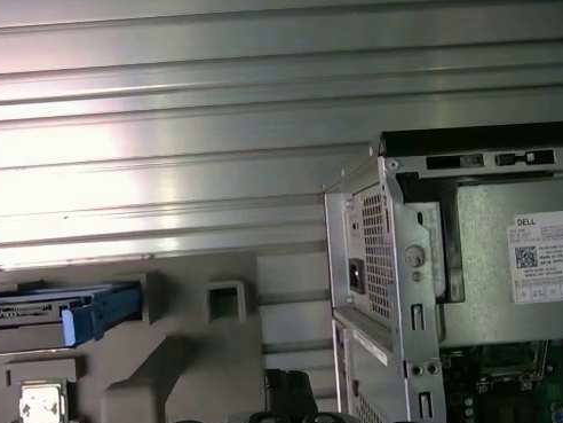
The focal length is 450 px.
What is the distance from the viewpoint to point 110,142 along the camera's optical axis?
370 millimetres

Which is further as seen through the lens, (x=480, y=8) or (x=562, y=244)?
(x=480, y=8)

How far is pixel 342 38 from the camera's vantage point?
0.390 meters

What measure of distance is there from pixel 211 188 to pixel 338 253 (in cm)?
11.6

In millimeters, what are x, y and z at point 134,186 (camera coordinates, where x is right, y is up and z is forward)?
(-122, 21, 369)

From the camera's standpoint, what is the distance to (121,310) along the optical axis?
0.276m

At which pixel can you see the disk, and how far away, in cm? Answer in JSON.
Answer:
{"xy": [20, 318], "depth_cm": 20.6}

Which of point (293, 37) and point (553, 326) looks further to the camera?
point (293, 37)

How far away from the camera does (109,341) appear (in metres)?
0.350

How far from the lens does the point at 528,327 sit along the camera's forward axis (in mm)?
219

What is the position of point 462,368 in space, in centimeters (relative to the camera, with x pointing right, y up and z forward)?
(14.0, -12.1, 35.4)

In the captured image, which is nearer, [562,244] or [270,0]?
[562,244]

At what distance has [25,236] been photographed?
36.0cm

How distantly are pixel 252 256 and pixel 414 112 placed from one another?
18.3cm

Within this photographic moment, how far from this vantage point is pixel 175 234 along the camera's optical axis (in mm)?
369

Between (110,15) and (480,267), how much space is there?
0.346 meters

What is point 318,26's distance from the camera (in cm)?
38.9

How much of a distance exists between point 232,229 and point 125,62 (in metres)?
0.168
